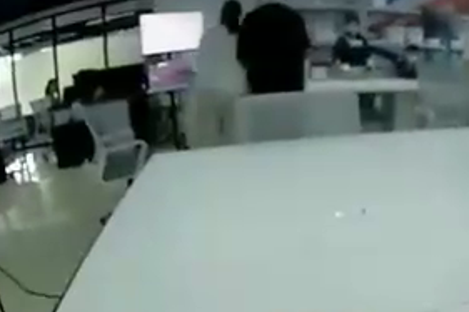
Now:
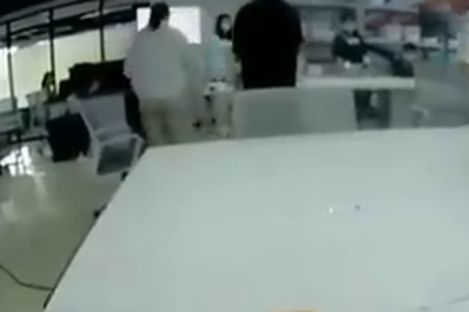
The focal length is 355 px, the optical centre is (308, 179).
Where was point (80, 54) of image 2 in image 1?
[84, 60]
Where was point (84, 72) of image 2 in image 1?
[88, 79]
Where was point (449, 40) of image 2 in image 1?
[452, 41]
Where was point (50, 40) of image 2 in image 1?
[54, 47]
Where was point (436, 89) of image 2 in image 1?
[440, 90]
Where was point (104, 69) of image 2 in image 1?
[108, 75]
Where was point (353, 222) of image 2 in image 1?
[359, 226]
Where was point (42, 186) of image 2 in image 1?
[48, 193]
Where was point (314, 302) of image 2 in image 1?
[321, 307]
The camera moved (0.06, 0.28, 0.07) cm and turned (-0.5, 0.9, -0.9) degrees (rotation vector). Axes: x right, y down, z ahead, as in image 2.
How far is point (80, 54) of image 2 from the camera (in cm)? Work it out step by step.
Match in image 1: (84, 60)
Lens distortion: too large to triangulate
Estimated depth ≈ 330.4 cm
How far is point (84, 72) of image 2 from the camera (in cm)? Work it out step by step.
Match in image 1: (88, 79)
Lens distortion: too large to triangulate
Estimated depth ≈ 318.0 cm
